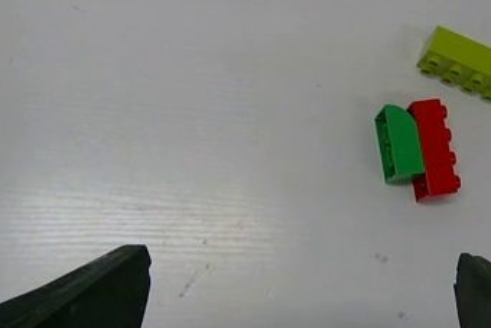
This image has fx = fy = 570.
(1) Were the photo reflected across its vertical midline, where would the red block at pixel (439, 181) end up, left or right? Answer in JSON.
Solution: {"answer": "left"}
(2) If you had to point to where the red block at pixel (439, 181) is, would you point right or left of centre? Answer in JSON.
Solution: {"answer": "right"}
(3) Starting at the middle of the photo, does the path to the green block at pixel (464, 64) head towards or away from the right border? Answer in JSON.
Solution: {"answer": "towards"}
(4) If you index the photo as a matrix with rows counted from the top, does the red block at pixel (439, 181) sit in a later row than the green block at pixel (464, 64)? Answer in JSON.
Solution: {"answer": "yes"}
